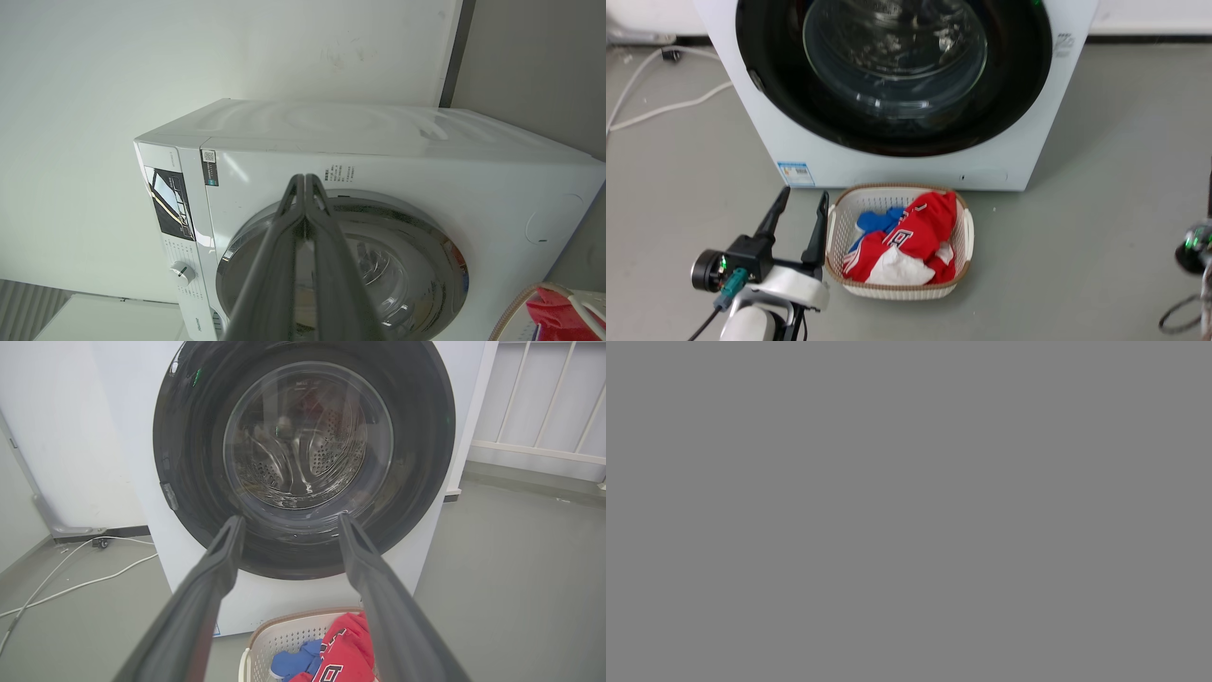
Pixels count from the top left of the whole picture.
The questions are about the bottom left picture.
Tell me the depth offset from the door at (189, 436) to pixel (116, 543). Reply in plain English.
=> Looks like 66.6cm.
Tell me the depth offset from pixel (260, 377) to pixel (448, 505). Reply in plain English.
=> Looks like 89.6cm.
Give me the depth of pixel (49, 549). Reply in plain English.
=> The depth is 95.0cm.
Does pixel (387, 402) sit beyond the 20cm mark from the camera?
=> yes
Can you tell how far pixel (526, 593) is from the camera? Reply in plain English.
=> About 73.0cm.
